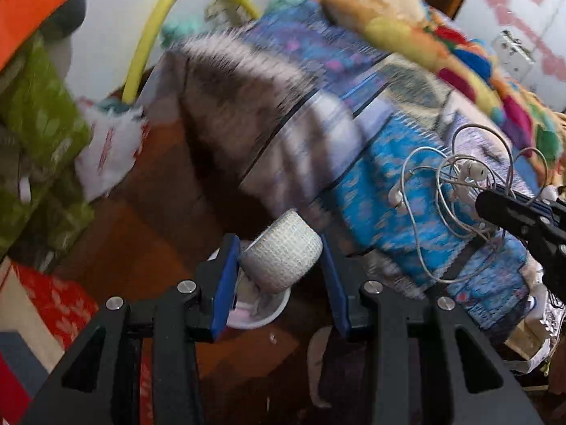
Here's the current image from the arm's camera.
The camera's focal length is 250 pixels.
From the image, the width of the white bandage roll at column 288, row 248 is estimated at 3 cm.
